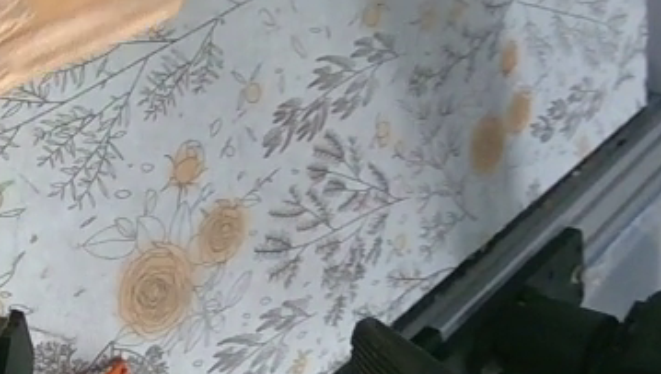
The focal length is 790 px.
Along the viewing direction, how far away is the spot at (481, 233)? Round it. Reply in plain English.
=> The camera sees the spot at (481, 233) at a depth of 53 cm.
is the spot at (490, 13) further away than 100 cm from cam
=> No
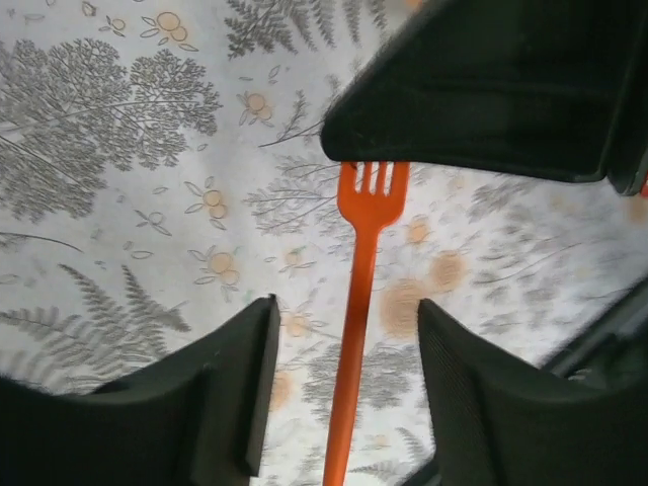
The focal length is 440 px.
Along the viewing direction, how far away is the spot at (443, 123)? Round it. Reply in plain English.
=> The camera sees the spot at (443, 123) at a depth of 12 cm.
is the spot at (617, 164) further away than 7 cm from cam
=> Yes
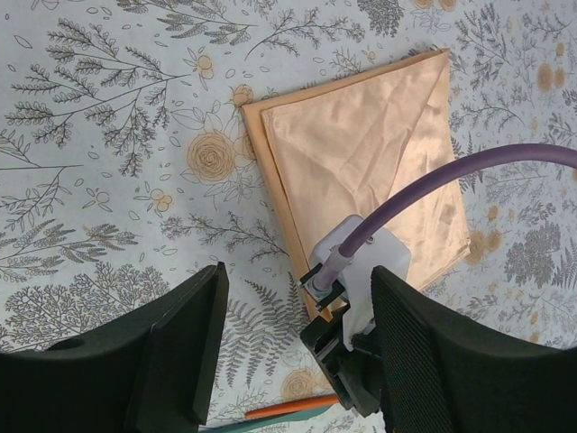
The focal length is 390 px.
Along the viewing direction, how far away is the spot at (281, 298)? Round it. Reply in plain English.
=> The camera sees the spot at (281, 298) at a depth of 36 cm.
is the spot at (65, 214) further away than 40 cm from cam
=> No
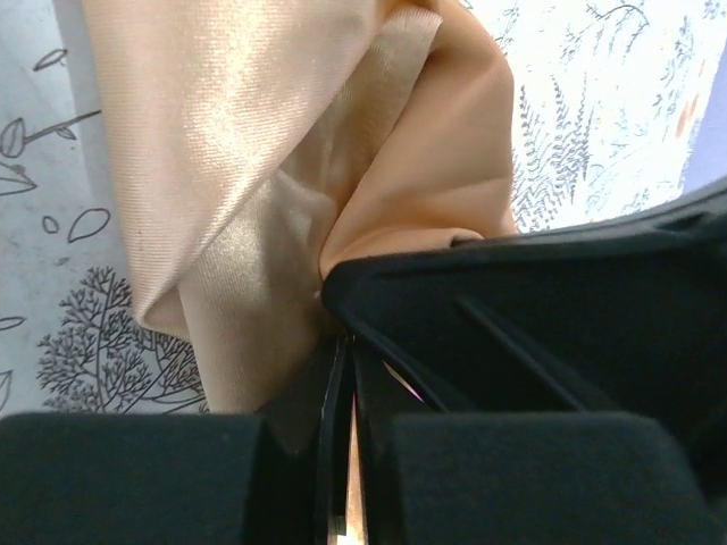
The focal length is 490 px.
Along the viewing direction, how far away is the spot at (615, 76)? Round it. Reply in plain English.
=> The camera sees the spot at (615, 76) at a depth of 29 cm.
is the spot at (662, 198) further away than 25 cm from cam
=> Yes
